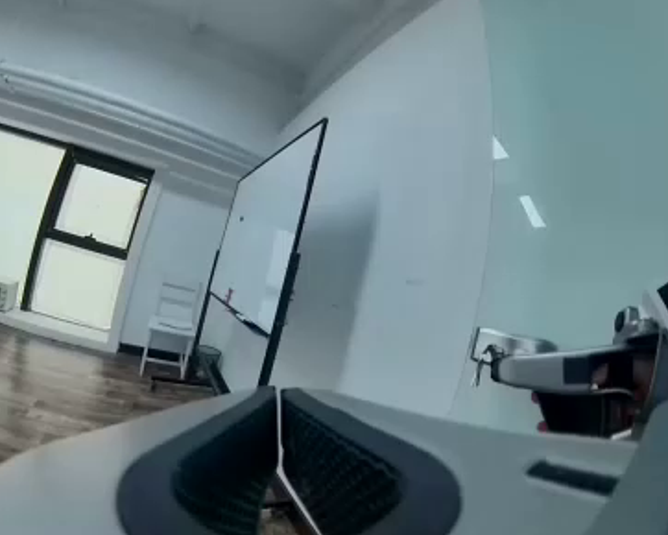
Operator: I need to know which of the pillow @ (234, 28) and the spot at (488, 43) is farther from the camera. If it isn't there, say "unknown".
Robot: unknown
Operator: From the camera, how far is the board @ (272, 251)? Answer in cm. If it isn't there, say "unknown".
Robot: roughly 120.4 cm
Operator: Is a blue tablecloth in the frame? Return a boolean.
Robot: false
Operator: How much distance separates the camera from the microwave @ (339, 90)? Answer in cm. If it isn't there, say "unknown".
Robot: unknown
